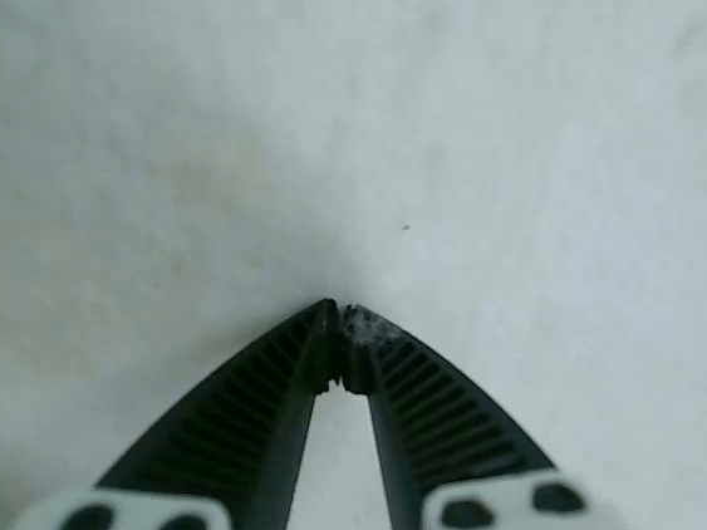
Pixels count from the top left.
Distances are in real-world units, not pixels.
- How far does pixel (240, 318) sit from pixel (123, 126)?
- 4.9 centimeters.
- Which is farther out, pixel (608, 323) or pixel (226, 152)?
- Pixel (608, 323).
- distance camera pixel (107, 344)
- 13.1 centimeters.
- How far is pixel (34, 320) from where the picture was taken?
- 12.7 centimeters.
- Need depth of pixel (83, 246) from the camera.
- 12.5 centimeters.
